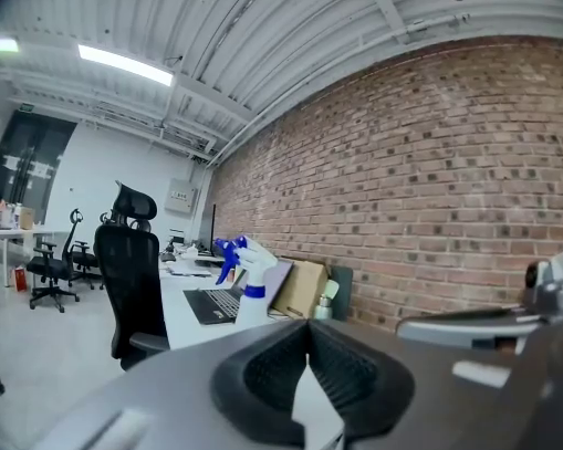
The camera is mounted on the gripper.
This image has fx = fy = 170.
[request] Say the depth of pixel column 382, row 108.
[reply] 78.1cm
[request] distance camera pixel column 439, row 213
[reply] 49.5cm
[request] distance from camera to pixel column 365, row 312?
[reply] 62.0cm
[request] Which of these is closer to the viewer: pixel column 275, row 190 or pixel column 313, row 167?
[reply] Pixel column 313, row 167
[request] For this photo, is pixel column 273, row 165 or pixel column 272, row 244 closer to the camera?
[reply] Pixel column 272, row 244
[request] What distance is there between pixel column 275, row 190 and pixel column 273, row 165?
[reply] 29.9cm
